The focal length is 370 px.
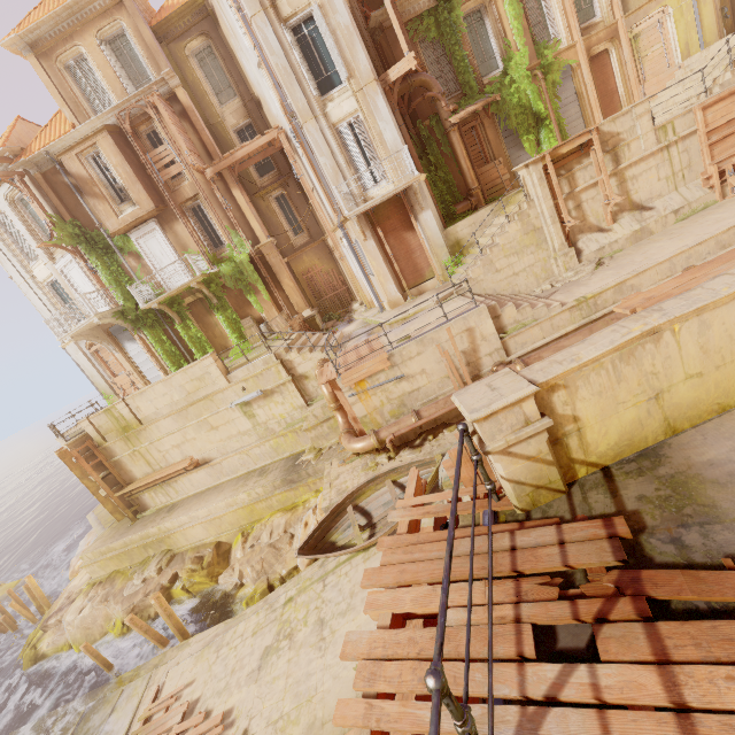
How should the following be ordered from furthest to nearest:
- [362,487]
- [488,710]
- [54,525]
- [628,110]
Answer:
1. [54,525]
2. [628,110]
3. [362,487]
4. [488,710]

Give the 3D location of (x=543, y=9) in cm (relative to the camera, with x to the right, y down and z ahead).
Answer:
(801, -1626, 1670)

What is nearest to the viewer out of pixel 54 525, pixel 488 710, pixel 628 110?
pixel 488 710

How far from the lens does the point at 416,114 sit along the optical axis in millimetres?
16859

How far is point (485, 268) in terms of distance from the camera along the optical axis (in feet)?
47.3

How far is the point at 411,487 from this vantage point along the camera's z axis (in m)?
4.45

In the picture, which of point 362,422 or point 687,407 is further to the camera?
point 362,422

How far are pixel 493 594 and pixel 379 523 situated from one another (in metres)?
9.38

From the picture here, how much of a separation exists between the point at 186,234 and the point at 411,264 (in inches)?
479

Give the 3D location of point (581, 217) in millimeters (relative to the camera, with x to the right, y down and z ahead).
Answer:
(8278, -5792, 14203)

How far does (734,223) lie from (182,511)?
23824 mm

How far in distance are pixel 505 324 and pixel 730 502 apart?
9.94 meters

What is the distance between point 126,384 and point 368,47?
22.1m

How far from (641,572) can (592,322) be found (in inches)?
456

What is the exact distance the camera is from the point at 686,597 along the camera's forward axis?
90.0 inches

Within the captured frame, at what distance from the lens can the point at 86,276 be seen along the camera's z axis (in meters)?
19.8

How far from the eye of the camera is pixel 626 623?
7.48 feet

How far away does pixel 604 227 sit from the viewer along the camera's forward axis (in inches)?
565

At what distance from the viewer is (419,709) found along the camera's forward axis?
2.39 m

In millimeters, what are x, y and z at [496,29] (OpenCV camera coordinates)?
(5861, -15343, 16672)

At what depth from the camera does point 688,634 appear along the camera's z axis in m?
2.11

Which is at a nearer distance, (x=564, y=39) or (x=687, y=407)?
(x=687, y=407)

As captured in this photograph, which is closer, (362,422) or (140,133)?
(362,422)
